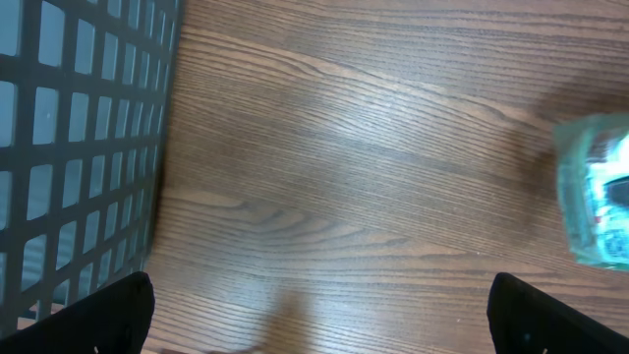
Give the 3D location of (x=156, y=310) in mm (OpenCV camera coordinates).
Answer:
(-185, 154, 368)

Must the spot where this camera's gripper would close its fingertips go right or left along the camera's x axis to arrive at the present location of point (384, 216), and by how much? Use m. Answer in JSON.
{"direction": "right", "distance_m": 0.076}

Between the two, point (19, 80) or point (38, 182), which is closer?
point (19, 80)

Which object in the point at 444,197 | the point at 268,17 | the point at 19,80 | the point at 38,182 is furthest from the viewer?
the point at 444,197

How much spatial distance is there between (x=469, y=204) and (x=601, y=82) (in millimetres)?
184

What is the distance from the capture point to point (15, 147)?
0.439 ft

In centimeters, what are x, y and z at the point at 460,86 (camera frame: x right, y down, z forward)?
(14.9, -9.5, 32.9)

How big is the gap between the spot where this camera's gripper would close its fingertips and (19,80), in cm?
14.7

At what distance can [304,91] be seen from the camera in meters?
0.329

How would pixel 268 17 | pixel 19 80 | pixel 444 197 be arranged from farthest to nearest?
1. pixel 444 197
2. pixel 268 17
3. pixel 19 80

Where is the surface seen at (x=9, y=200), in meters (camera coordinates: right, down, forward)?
(-0.132, 0.010, 0.136)

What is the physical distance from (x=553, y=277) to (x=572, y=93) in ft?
0.673

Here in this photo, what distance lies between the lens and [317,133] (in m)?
0.336

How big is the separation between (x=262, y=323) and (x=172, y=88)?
0.277 metres

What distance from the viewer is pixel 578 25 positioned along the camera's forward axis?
32.1 cm

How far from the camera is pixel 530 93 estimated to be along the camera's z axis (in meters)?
0.331

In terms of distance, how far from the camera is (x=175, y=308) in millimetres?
367

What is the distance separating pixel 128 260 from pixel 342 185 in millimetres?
213

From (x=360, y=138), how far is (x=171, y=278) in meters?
0.264

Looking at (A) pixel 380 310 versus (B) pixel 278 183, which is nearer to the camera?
(B) pixel 278 183

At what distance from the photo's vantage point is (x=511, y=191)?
13.64 inches

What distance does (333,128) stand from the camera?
0.335 metres

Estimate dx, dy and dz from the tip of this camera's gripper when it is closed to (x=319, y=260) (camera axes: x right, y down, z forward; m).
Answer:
(0.005, 0.058, 0.262)

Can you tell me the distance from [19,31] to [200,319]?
0.329 metres

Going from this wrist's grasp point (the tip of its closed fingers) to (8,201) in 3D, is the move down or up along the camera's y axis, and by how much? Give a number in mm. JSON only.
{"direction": "up", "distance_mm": 24}

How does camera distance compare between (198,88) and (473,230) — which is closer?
(198,88)

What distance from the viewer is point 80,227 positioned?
0.191 metres
